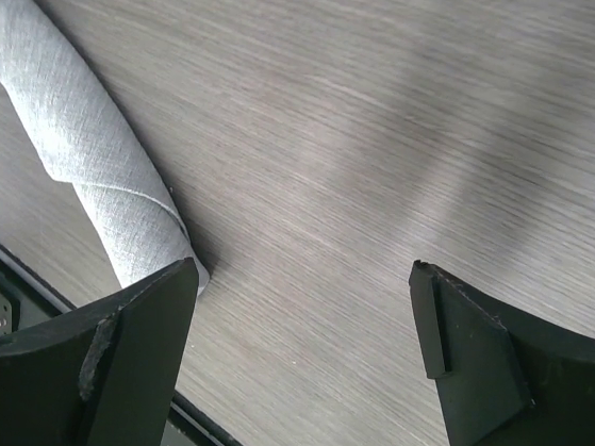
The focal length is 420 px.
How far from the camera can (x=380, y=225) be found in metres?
0.221

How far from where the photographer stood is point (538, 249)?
0.609 feet

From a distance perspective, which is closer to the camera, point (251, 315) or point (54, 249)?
point (251, 315)

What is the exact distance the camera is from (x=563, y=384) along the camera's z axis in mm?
61

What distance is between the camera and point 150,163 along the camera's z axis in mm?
288

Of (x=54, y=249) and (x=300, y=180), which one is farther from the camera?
(x=54, y=249)

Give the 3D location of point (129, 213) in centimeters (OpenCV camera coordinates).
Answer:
(-10.9, -0.6, 27.3)

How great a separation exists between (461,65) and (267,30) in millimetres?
104

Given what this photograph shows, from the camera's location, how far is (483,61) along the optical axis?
6.97 inches

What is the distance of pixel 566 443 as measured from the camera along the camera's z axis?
6.3 centimetres

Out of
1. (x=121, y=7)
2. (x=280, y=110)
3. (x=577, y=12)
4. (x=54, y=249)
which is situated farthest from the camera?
(x=54, y=249)

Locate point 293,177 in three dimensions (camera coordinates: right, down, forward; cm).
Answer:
(-0.2, -2.6, 24.0)

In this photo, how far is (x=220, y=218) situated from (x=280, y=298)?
2.57 inches

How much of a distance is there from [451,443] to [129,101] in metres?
0.278

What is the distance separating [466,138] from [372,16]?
7.3 centimetres

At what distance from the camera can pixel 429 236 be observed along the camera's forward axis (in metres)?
0.210

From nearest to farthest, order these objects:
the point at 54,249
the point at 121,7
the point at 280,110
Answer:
the point at 280,110, the point at 121,7, the point at 54,249

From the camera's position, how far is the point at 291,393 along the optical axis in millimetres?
288

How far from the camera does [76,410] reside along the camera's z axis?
0.255 feet

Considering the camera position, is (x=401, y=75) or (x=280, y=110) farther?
(x=280, y=110)

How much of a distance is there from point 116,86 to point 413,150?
212 mm

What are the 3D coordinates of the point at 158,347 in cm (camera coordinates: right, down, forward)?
(-3.8, 3.4, 11.6)

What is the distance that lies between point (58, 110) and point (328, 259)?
208mm
